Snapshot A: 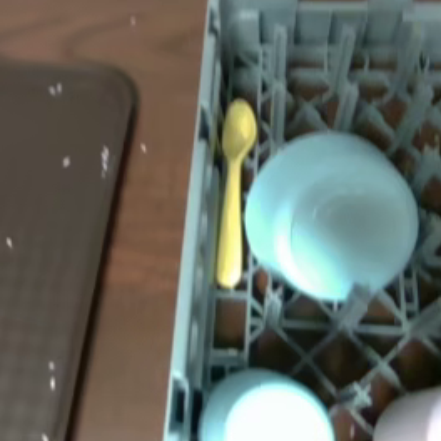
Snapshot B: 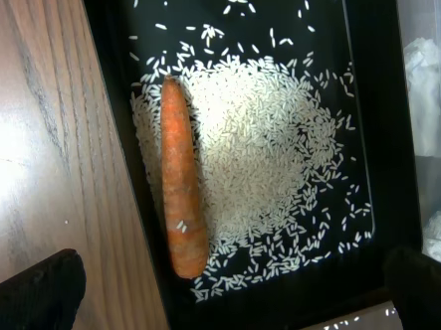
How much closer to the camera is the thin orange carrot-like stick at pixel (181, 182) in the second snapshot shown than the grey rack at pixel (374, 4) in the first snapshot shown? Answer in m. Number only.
0.252
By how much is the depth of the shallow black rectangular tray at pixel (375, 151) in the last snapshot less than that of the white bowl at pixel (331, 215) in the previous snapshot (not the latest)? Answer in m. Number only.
0.090
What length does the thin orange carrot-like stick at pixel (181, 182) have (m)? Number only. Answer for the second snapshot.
0.129
